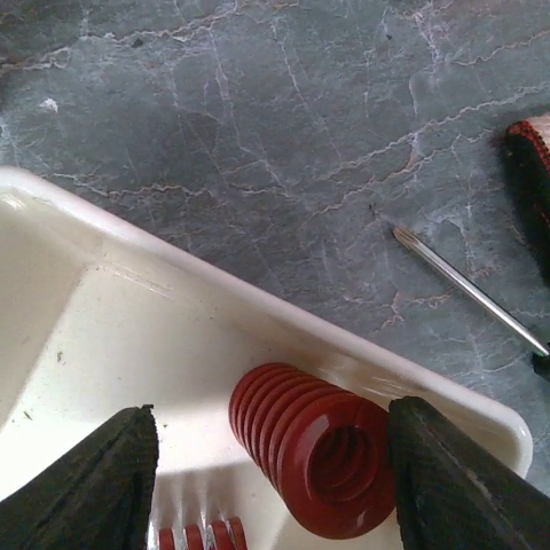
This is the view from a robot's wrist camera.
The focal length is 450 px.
**Question:** What lateral and vertical jog brings the TCP onto the line toward the small white tray at (x=46, y=317)? I need it in cm. Just the number. Count right and up as positive.
**Answer:** -6.0, +0.5

**Question:** Give me the fingertip distance to the smaller red spring at (x=219, y=529). I need it in cm. Just the number.
**Answer:** 6.2

**Question:** How far in front of the end effector tip, along its axis, is the small white tray at (x=46, y=317)? I need it in cm. Just the number.
**Answer:** 3.4

